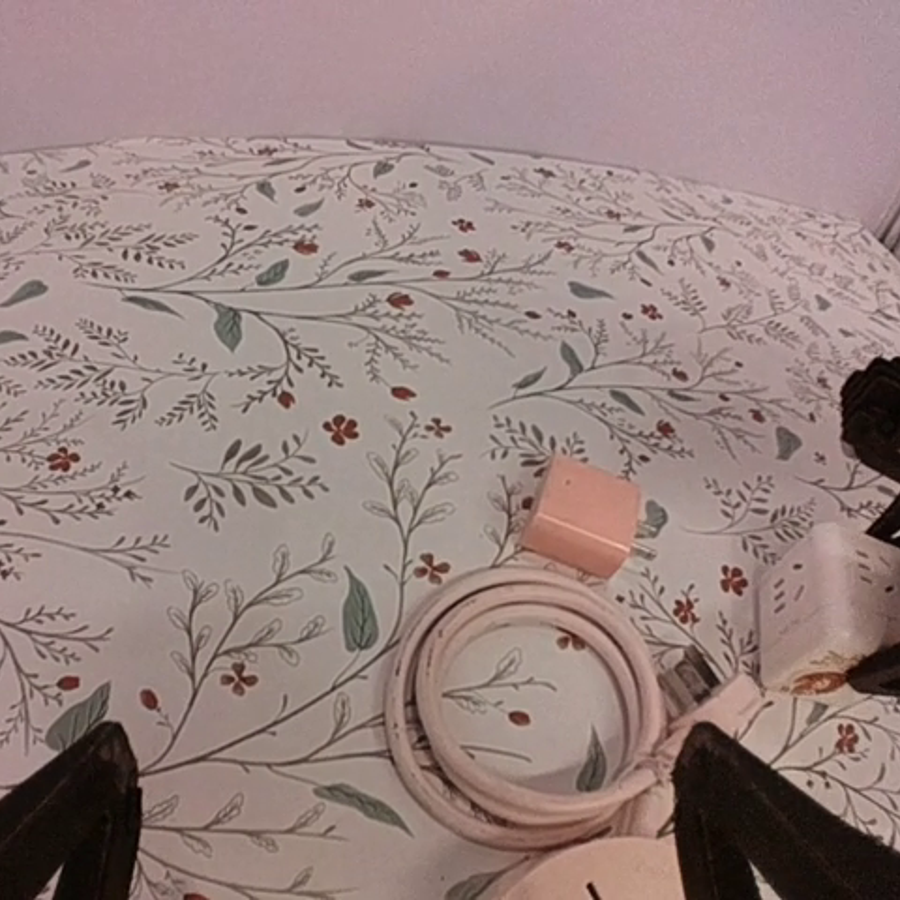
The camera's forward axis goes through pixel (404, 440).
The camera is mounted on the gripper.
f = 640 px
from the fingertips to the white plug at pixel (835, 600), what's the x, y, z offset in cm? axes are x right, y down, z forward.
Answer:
(16.5, 0.8, 10.8)
